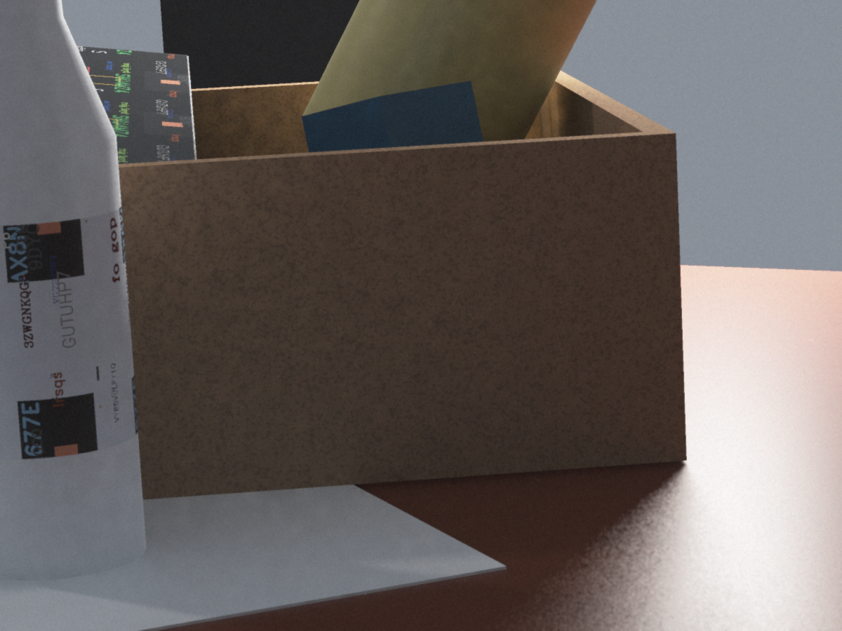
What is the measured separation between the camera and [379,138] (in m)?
0.95

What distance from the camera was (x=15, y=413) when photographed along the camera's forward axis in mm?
801

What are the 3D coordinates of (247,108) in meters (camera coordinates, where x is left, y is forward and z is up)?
(0.081, 1.176, 0.096)

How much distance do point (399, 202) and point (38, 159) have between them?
156mm

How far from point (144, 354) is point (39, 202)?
121 millimetres

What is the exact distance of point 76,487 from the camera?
808 mm

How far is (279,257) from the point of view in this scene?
897 millimetres

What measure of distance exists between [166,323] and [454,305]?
103 mm

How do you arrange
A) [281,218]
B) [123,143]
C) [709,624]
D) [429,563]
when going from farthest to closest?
[123,143]
[281,218]
[429,563]
[709,624]

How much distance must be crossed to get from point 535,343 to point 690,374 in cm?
18.2

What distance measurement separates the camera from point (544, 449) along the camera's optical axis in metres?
0.92

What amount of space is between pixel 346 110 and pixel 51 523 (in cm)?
22.7

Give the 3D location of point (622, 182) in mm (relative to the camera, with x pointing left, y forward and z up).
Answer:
(-72, 904, 47)

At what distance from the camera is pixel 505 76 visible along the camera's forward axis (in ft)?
3.44

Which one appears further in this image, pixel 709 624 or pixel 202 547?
pixel 202 547

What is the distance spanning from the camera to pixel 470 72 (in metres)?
1.04

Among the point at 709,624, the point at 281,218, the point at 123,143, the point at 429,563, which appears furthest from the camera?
the point at 123,143

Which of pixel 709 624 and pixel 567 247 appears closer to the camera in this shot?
pixel 709 624

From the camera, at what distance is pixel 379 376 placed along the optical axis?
90.8cm

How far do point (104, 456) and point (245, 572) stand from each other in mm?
59

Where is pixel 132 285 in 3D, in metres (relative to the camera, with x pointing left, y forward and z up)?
(0.102, 0.894, 0.011)

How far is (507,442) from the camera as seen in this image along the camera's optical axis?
91.6 centimetres

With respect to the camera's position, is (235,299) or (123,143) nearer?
(235,299)
